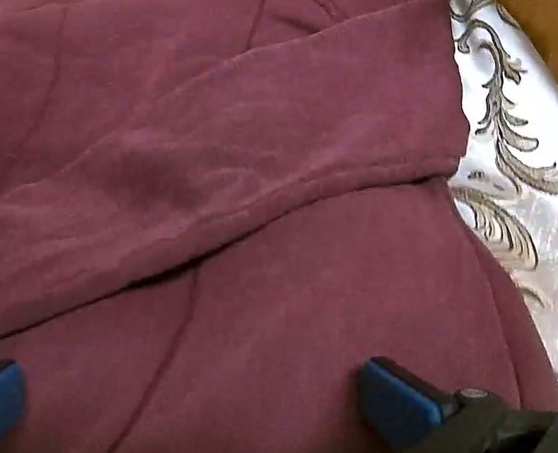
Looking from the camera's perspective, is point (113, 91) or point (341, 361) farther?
point (113, 91)

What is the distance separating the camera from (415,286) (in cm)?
16.8

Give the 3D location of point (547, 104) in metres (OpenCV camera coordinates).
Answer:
(0.162, -0.071, 0.277)

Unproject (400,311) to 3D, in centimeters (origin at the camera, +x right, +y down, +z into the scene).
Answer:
(3.9, 2.6, 16.0)

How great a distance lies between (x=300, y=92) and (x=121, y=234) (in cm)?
12.5

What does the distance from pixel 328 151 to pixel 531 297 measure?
0.11 meters

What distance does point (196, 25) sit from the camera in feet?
0.99

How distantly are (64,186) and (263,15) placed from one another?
17.3 centimetres

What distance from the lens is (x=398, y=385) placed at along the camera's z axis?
0.360ft

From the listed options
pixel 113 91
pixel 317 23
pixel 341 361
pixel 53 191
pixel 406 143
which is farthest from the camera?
pixel 317 23

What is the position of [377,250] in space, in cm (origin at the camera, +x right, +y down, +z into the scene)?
(3.6, 0.8, 18.7)

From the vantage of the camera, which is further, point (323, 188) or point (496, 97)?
point (496, 97)

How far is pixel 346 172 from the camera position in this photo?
0.730 feet

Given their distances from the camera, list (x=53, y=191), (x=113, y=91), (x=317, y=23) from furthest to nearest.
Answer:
(x=317, y=23) > (x=113, y=91) > (x=53, y=191)

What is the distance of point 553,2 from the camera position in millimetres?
313

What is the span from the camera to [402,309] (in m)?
0.16

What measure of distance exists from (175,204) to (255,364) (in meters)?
0.09

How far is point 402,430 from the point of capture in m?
0.10

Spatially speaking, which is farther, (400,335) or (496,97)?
(496,97)

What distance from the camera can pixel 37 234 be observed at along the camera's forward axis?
7.44 inches

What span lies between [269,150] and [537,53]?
205 mm

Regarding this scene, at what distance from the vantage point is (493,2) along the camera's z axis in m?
0.34

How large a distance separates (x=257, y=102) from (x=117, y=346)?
0.492 feet
